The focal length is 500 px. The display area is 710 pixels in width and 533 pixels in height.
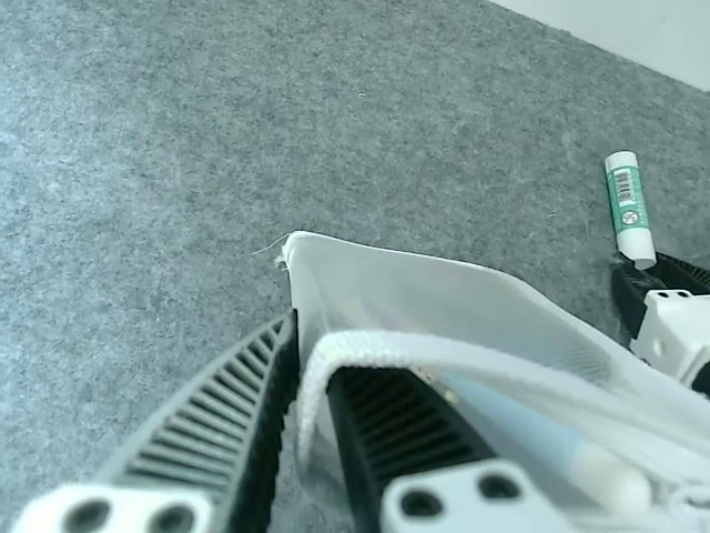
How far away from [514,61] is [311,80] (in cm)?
18.2

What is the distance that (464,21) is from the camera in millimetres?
445

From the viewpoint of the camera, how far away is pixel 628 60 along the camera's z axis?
46.6cm

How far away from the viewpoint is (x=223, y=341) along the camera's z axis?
29.4 centimetres

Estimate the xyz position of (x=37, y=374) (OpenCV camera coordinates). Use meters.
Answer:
(-0.171, 0.057, 0.271)

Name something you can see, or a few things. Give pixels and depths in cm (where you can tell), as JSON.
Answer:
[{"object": "glue stick", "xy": [627, 204], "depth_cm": 37.7}, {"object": "pale blue pen", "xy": [531, 434]}, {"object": "pouch", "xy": [443, 293]}]

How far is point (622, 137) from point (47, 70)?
44.9 centimetres

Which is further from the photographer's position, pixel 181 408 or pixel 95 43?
pixel 95 43

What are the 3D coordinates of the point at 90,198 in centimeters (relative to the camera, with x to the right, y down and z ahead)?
(-16.8, -4.5, 31.9)

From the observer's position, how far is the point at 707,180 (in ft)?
1.368

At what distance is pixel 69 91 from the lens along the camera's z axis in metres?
0.351

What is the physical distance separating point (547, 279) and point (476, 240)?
0.183 feet

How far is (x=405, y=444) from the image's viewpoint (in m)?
0.091

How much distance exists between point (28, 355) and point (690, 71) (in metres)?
0.567

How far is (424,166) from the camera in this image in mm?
372

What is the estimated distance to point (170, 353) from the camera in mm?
286

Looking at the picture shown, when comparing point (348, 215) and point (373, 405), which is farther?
point (348, 215)

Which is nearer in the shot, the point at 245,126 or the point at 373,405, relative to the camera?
the point at 373,405
